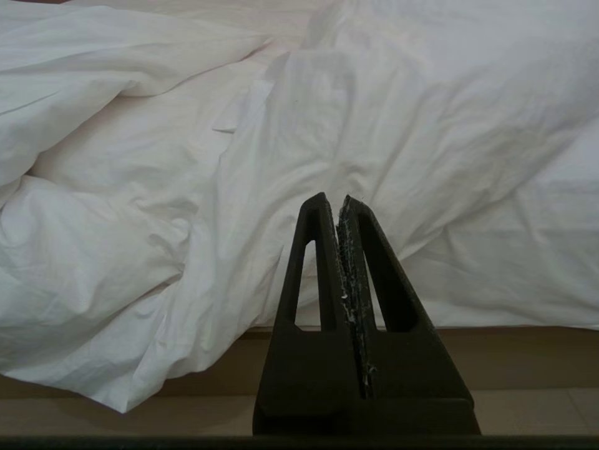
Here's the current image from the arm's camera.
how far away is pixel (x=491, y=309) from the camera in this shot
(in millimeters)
I'd estimate 540 mm.
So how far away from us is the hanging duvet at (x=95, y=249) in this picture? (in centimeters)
That's 42.8 cm.
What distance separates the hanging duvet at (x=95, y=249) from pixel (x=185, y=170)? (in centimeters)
That's roughly 12.7 cm.
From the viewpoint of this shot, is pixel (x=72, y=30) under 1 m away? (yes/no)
yes
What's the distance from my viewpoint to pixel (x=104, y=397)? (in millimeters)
468 mm, roughly.
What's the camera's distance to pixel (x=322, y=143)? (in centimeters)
The depth is 40.8 cm.
